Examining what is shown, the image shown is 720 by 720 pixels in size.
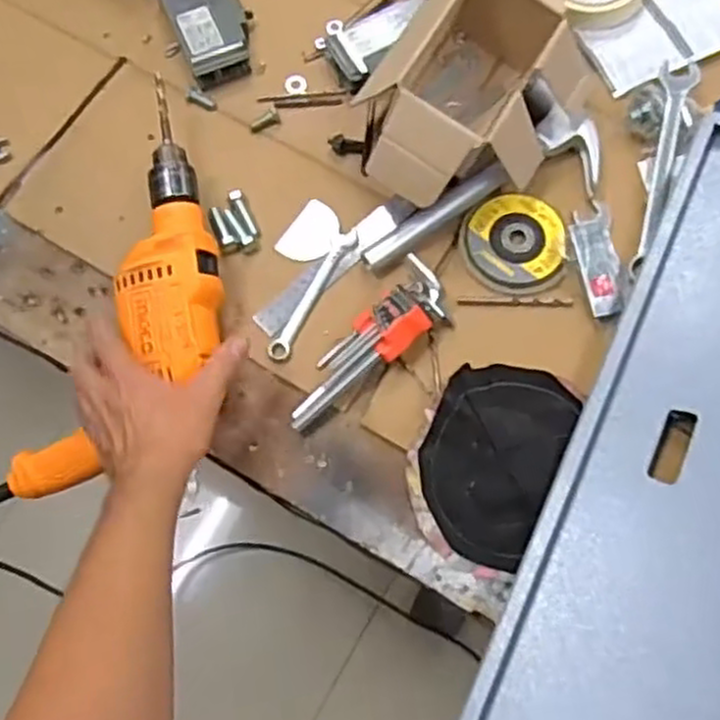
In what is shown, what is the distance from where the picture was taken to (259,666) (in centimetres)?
120.1

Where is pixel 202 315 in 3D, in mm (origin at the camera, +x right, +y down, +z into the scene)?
(-125, -35, 618)

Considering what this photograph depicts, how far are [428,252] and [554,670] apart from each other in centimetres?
35.1

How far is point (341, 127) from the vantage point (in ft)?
2.391

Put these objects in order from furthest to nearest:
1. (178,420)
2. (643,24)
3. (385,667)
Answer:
1. (385,667)
2. (643,24)
3. (178,420)

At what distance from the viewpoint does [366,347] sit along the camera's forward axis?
2.117ft

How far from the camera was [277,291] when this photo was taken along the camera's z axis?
2.241ft

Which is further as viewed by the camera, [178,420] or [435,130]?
[435,130]

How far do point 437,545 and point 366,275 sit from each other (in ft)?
0.777

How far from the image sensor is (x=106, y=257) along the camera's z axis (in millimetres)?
694

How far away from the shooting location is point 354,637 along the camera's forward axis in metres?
1.221

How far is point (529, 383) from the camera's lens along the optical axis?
0.634 m

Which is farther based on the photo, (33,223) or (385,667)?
(385,667)

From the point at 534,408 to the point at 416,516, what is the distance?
5.01 inches

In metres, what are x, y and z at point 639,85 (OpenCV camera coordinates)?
(0.257, -0.252, 0.716)

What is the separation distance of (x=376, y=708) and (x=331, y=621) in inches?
5.64

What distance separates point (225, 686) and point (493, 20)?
985 millimetres

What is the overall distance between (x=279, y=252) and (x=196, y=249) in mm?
87

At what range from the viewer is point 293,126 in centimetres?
73.4

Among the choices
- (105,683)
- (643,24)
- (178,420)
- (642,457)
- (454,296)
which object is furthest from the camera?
(643,24)

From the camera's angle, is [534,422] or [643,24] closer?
[534,422]

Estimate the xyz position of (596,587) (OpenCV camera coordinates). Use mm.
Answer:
(177, 169, 587)

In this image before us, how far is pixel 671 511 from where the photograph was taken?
1.973 ft
